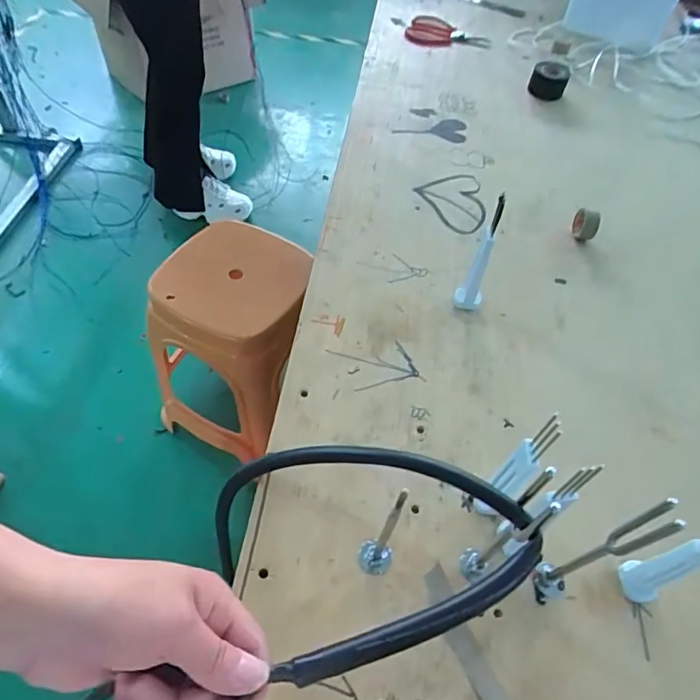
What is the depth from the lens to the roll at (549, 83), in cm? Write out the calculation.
Edges: (556, 61), (541, 100)
True size across the view ≈ 6.9 cm
Size in pixels = √((556 − 541)² + (100 − 61)²) = 42 px
Focal length ≈ 520 px
Distance from the camera = focal length × true size / size in pixels = 520 × 6.9 / 42 = 85.4 cm
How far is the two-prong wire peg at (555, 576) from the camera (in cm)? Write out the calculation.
Edges: (532, 582), (676, 504)
True size across the view ≈ 11.0 cm
Size in pixels = √((676 − 532)² + (582 − 504)²) = 164 px
Distance from the camera = focal length × true size / size in pixels = 520 × 11.0 / 164 = 34.9 cm
